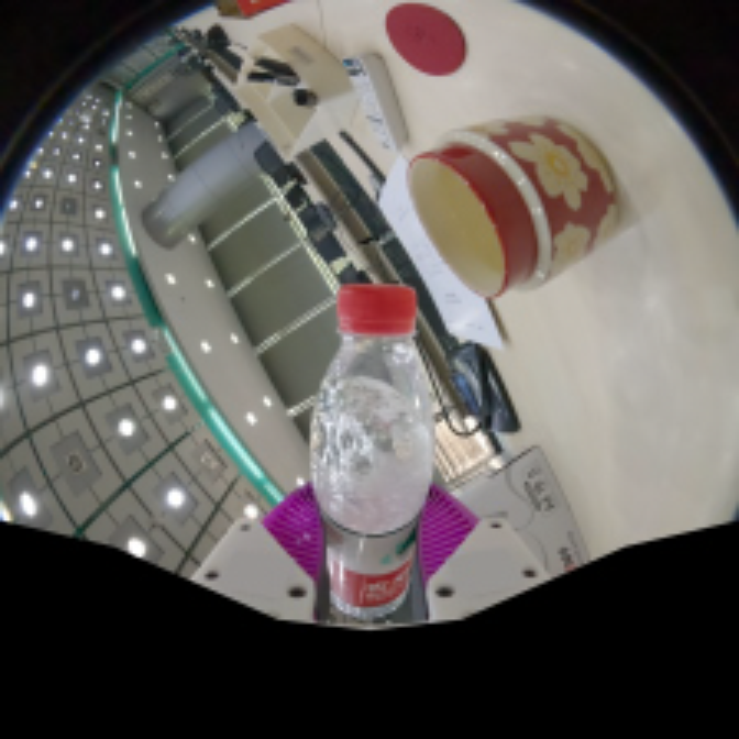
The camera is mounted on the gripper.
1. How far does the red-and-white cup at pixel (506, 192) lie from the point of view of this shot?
Roughly 8.3 cm.
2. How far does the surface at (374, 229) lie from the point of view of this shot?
Roughly 154.9 cm.
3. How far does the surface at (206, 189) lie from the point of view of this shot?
Roughly 299.9 cm.
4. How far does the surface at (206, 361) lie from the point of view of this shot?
Roughly 343.7 cm.
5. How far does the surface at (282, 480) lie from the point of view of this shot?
Roughly 364.2 cm.
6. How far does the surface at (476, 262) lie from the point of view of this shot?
Roughly 12.0 cm.
